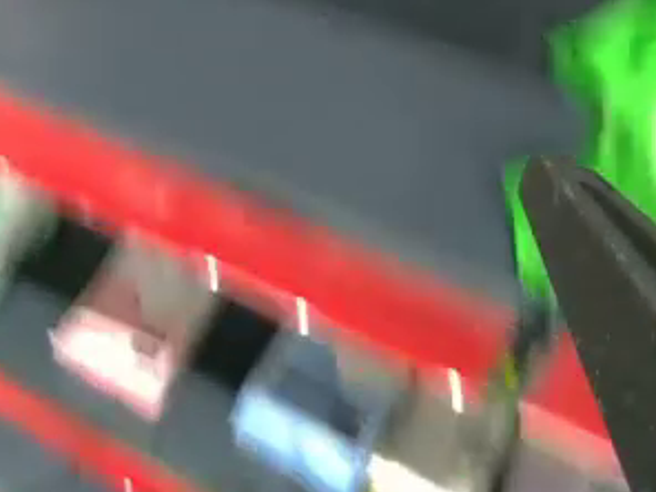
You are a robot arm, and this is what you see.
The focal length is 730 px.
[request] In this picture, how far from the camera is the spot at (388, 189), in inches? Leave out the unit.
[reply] 12.7
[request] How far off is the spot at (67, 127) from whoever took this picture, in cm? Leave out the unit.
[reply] 31.9
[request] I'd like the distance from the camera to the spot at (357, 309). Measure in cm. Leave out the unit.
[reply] 31.2
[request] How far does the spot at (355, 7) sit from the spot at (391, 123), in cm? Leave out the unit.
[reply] 9.4
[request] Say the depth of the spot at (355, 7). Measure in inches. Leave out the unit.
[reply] 16.0
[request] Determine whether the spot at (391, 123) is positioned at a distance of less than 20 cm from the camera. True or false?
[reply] False.
